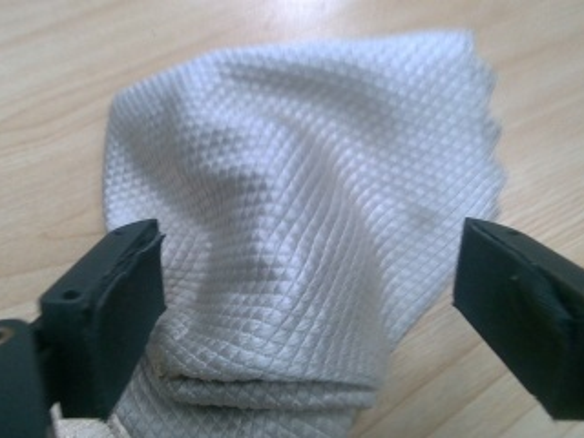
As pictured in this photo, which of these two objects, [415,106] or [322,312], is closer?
[322,312]

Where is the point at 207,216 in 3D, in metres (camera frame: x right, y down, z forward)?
(-0.021, -0.001, 0.095)

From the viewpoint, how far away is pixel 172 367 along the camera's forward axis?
83 mm

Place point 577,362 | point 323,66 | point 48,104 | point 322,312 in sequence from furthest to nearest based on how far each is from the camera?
point 48,104
point 323,66
point 322,312
point 577,362

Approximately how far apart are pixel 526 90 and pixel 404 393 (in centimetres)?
13.4

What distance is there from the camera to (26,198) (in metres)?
0.135

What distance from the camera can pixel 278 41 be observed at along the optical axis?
0.572 ft

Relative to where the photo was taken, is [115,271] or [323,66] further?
[323,66]

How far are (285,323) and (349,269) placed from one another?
2.3 centimetres

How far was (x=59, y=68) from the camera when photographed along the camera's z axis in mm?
162

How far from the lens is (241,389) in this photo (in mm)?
87

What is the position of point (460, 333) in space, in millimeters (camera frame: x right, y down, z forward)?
(52, 35, 125)

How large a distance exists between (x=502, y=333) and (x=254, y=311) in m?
0.050

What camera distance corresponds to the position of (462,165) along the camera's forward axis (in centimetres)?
12.6

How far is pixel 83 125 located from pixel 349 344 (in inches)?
5.11

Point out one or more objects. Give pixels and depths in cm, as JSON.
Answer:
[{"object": "grey cloth", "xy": [309, 219], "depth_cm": 9.5}]

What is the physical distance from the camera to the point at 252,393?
8.6cm

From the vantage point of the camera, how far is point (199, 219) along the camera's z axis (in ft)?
0.338
